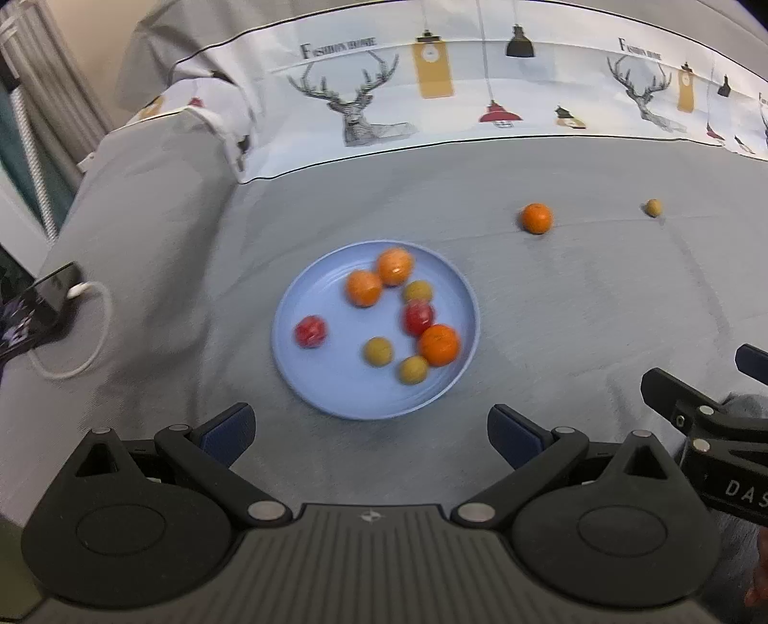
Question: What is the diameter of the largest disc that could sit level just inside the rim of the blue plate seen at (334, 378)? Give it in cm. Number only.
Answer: 19

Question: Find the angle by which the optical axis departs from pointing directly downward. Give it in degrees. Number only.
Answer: 32

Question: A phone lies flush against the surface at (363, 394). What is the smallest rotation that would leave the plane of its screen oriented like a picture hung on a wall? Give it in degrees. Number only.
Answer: 82

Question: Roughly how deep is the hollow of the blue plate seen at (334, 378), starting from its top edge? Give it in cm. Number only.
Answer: 2

